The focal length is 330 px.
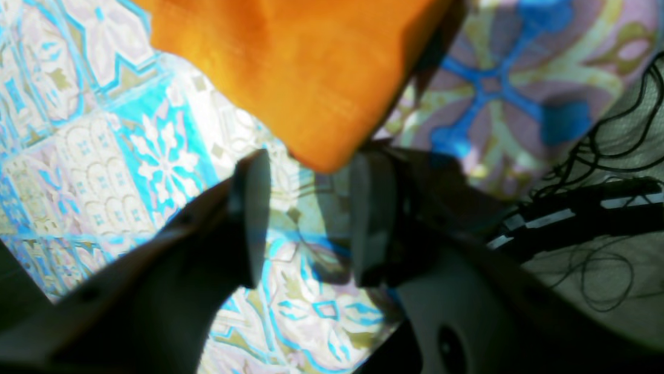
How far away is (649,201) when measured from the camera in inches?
26.23

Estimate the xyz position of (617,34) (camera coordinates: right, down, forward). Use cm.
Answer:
(6.8, -3.6, 8.0)

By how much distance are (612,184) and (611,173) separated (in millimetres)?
23

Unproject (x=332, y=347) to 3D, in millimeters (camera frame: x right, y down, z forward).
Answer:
(0, 83, 169)

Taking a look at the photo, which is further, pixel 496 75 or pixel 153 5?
pixel 153 5

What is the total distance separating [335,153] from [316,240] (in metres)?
0.048

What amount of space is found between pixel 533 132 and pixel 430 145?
2.9cm

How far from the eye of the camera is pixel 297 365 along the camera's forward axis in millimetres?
189

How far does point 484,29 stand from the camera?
92mm

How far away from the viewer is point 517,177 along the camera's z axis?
0.103 metres

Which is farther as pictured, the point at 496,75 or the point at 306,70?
the point at 306,70

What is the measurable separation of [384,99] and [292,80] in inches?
1.43

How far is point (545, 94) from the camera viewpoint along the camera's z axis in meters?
0.091

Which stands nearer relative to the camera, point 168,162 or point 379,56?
point 379,56

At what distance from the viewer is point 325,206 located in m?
0.141

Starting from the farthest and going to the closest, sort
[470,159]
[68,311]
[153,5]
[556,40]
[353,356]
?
[353,356], [153,5], [470,159], [556,40], [68,311]

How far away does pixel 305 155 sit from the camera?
0.127 m

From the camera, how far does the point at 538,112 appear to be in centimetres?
9.3

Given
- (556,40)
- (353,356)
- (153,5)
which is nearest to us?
(556,40)

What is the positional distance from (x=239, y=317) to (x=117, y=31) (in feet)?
0.599

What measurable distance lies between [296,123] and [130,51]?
122 mm

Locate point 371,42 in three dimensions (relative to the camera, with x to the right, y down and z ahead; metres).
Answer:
(0.012, -0.045, 0.104)

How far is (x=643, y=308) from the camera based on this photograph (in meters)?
0.745
